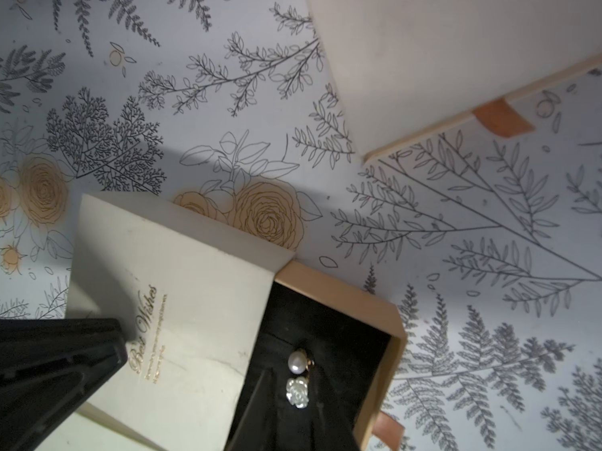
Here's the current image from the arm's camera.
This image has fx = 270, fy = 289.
- How far away from the viewer does the surface at column 163, row 66 sit? A rough figure will do.
- Close to 5 inches.
- Which is the closer of the two, the surface at column 92, row 46 or the surface at column 502, row 272?
- It's the surface at column 502, row 272.
- Say the depth of the surface at column 132, row 44. A rough figure will do.
- It's about 5 inches away.
- Where along the depth axis is the surface at column 472, row 174, counting from the camera? A rough figure will do.
- About 5 inches from the camera.
- How far is the surface at column 260, row 157 from me, looking through this camera? A rough figure will do.
- The surface at column 260, row 157 sits about 5 inches away.
